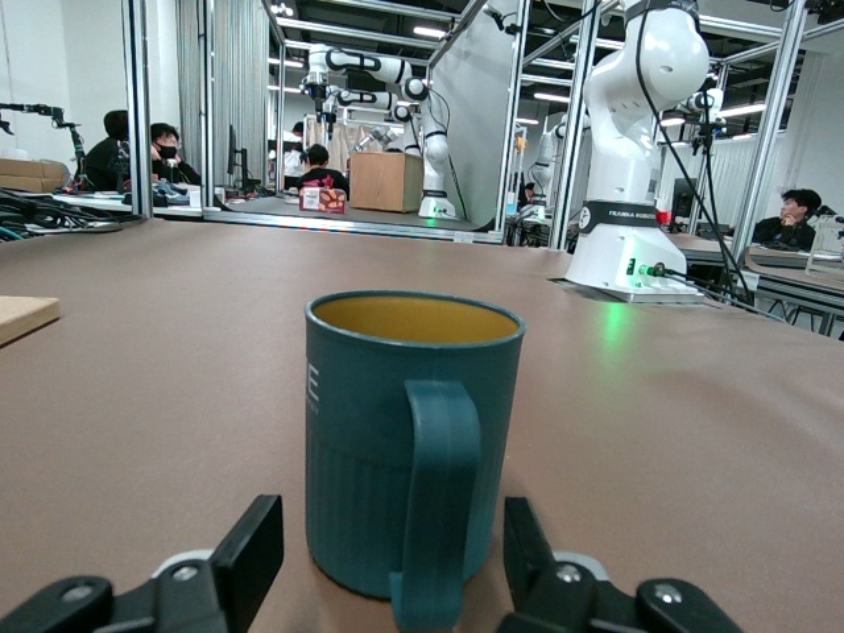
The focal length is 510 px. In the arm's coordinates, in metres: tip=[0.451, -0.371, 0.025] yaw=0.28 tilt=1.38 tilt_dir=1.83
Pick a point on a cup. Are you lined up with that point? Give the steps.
Cup: at (381, 447)
Spot straight below the gripper: (394, 515)
Gap right in the image ≈ -0.005 m
Gap up in the image ≈ -0.003 m
Image right, in the arm's axes = (cos(yaw), sin(yaw)) = (cos(0.28), sin(0.28)) = (0.961, 0.276)
Image up, in the arm's axes = (-sin(yaw), cos(yaw)) = (-0.276, 0.961)
Move = gap right × image right + gap up × image up = -0.005 × (0.961, 0.276) + (-0.003) × (-0.276, 0.961) = (-0.004, -0.004) m
New position = tip + move = (0.451, -0.371) + (-0.004, -0.004) = (0.447, -0.375) m
Distance to move = √((-0.004)² + (-0.004)²) = 0.006 m
Lined up (within 0.02 m)? 0.006 < 0.02, so yes
